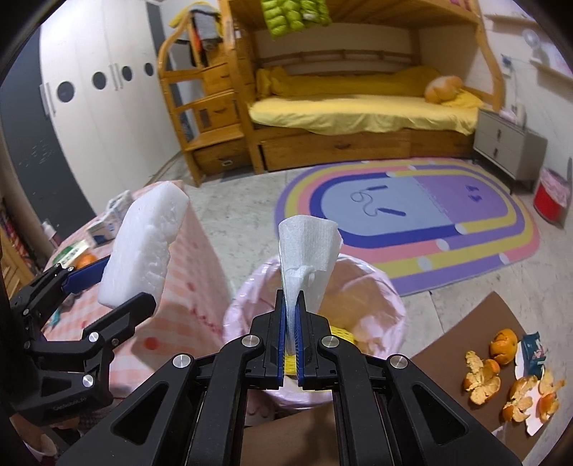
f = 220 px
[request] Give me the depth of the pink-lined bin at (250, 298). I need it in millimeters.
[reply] 357mm.
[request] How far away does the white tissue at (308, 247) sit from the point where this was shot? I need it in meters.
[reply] 0.124m.
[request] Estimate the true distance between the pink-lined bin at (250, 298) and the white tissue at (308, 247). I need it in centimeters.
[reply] 26.0cm.
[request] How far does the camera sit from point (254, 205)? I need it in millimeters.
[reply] 1075mm.
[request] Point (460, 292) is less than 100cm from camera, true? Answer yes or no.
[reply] Yes.
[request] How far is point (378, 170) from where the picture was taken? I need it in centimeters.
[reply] 114.1cm.
